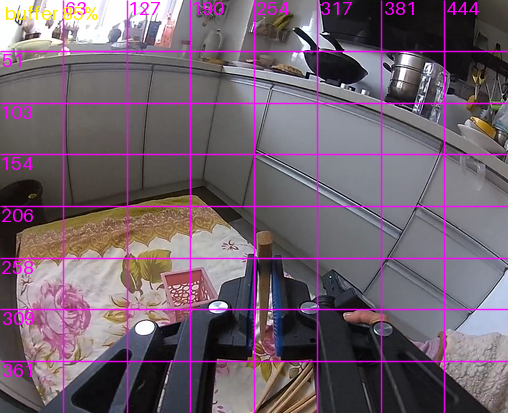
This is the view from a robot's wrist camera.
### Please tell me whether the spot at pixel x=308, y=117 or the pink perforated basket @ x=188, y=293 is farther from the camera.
spot at pixel x=308, y=117

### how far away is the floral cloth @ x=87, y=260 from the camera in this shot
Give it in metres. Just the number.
0.430

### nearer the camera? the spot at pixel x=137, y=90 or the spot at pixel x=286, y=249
spot at pixel x=137, y=90

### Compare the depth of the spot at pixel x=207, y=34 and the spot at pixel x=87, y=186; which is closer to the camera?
spot at pixel x=87, y=186

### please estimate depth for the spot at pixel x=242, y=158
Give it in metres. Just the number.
1.179

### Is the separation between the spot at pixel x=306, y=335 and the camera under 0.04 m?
No

